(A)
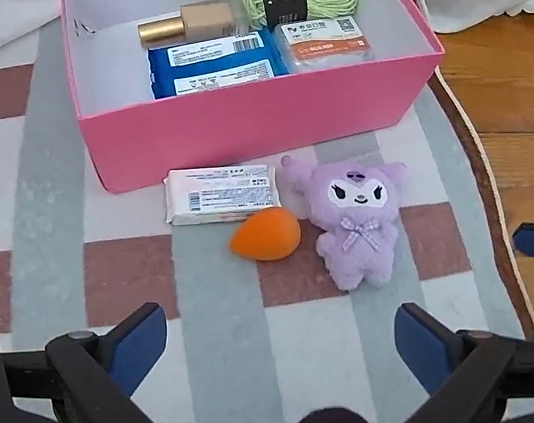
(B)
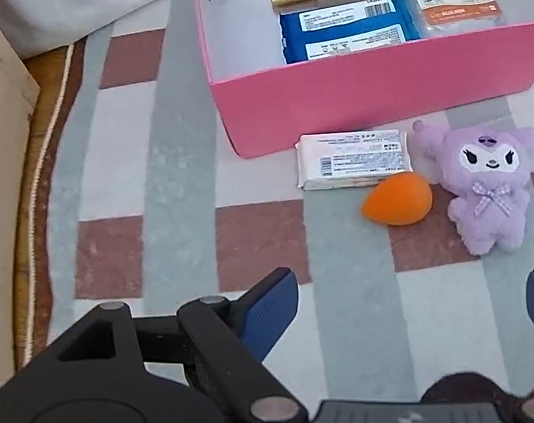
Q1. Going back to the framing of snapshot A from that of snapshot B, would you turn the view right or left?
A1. right

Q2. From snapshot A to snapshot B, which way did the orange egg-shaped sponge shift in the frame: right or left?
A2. right

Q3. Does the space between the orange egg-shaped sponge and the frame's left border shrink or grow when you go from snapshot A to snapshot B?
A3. grow

